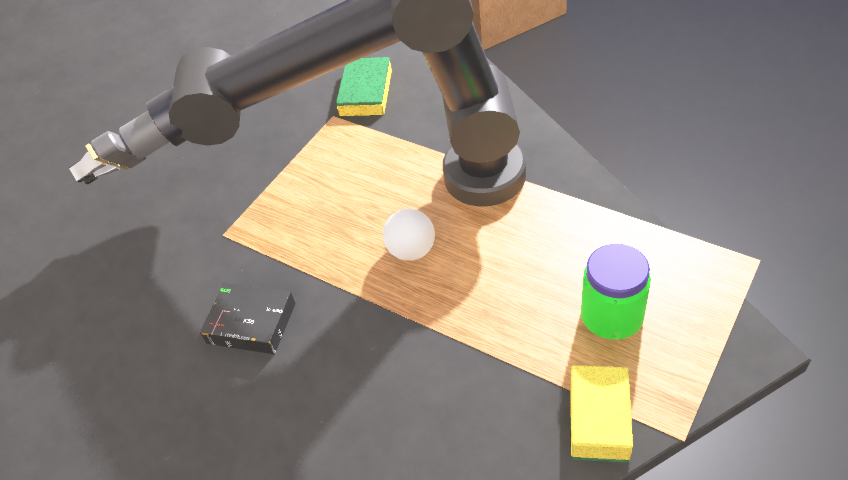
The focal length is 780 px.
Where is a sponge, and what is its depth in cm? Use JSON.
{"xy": [600, 414], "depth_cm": 81.5}
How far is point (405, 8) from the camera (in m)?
0.829
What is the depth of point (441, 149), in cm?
115.2
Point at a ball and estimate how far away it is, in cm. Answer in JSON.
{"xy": [408, 234], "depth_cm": 97.5}
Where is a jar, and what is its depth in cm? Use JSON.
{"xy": [615, 291], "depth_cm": 84.2}
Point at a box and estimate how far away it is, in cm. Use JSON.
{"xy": [248, 318], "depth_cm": 96.1}
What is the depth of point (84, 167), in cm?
101.0
